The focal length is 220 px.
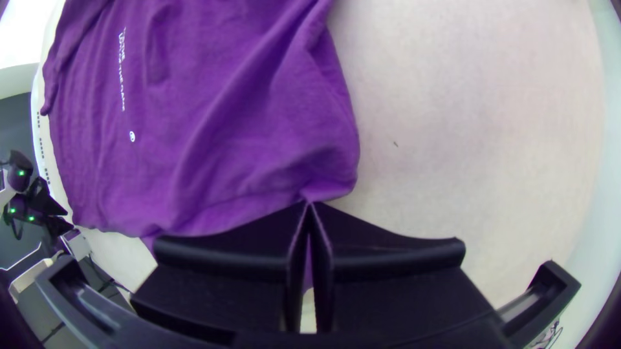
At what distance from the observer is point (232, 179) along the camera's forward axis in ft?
0.426

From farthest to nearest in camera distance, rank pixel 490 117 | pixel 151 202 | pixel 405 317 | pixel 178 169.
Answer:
pixel 151 202 > pixel 178 169 > pixel 490 117 > pixel 405 317

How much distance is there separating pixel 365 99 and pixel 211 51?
0.097m

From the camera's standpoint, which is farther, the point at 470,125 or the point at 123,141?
the point at 123,141

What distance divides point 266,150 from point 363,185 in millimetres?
60

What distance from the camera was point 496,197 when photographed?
113 mm

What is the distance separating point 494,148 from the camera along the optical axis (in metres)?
0.107

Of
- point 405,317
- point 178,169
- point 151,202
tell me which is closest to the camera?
point 405,317

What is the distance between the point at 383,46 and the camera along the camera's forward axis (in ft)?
0.353

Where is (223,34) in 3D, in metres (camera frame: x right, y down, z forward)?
(-0.053, -0.069, 0.115)

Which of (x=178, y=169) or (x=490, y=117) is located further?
(x=178, y=169)

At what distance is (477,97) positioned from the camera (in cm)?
10.3

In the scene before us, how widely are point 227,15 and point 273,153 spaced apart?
9.0cm

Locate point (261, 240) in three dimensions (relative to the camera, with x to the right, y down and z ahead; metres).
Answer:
(-0.012, 0.023, 0.051)

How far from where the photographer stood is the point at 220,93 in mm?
115

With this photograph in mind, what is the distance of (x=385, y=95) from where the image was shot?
11.4cm

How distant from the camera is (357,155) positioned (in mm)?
115

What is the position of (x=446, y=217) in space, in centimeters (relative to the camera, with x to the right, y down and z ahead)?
(9.1, 4.6, 12.4)

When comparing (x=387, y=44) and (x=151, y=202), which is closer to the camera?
(x=387, y=44)

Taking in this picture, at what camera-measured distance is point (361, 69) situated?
0.113 m

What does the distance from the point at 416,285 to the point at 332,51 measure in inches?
4.34

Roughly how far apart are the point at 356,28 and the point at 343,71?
1.04 inches

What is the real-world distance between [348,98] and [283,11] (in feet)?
0.203
